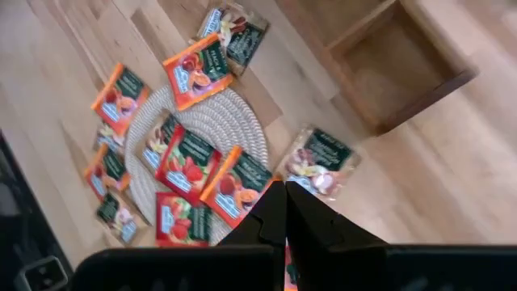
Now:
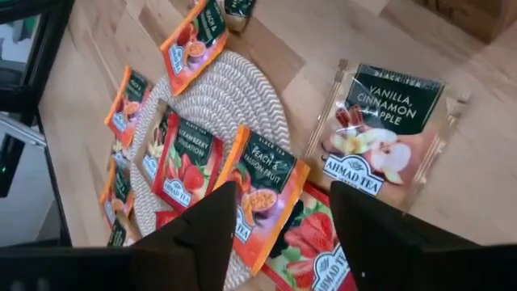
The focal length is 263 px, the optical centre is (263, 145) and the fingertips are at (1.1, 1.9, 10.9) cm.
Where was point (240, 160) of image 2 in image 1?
[233, 168]
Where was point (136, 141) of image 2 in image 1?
[133, 133]
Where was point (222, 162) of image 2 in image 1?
[218, 166]
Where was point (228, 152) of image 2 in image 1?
[223, 160]
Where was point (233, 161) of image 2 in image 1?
[227, 167]
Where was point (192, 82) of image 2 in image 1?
[196, 103]
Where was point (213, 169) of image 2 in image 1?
[211, 170]
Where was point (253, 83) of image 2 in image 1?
[246, 119]
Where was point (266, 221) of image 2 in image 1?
[248, 208]
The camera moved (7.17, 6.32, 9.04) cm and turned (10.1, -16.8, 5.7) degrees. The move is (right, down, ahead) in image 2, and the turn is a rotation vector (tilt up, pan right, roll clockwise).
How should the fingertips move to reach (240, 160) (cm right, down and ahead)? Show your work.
Match in image 1: (233, 168)
Lens distortion: small
With the camera's turn undone = (233, 168) rotated by (-10.1, 16.8, -5.7) degrees = (316, 216)
Disparity in x = 316 − 240 = 76 px
Pixels from centre = 316 − 263 = 53 px
Depth = (focal length × move right − pixels from centre × move ahead) ÷ disparity = (263 × 7.17 − 53 × 9.04) ÷ 76 = (1885.71 − 479.12) ÷ 76 = 1406.59 ÷ 76 = 18.5 cm
Right of the camera = (x − centre x) × depth ÷ focal length = (240 − 263) × 18.5 ÷ 263 = -1.6 cm
Down from the camera = (y − centre y) × depth ÷ focal length = (160 − 145) × 18.5 ÷ 263 = 1.1 cm
From the fingertips = (right, down, depth) − fingertips = (-1.6, 1.1, 18.5) − (1.1, 1.9, 10.9) = (-2.7, -0.8, 7.6) cm
If I closed now, would that point be between the fingertips? no
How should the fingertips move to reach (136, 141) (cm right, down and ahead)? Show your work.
Match in image 1: (133, 133)
Lens distortion: small
With the camera's turn undone = (133, 133) rotated by (-10.1, 16.8, -5.7) degrees = (220, 187)
Disparity in x = 220 − 136 = 84 px
Pixels from centre = 220 − 263 = -43 px
Depth = (focal length × move right − pixels from centre × move ahead) ÷ disparity = (263 × 7.17 − (-43) × 9.04) ÷ 84 = (1885.71 − (-388.72)) ÷ 84 = 2274.43 ÷ 84 = 27.1 cm
Right of the camera = (x − centre x) × depth ÷ focal length = (136 − 263) × 27.1 ÷ 263 = -13.1 cm
Down from the camera = (y − centre y) × depth ÷ focal length = (141 − 145) × 27.1 ÷ 263 = -0.4 cm
From the fingertips = (right, down, depth) − fingertips = (-13.1, -0.4, 27.1) − (1.1, 1.9, 10.9) = (-14.2, -2.3, 16.2) cm
If I closed now, would that point be between the fingertips? no
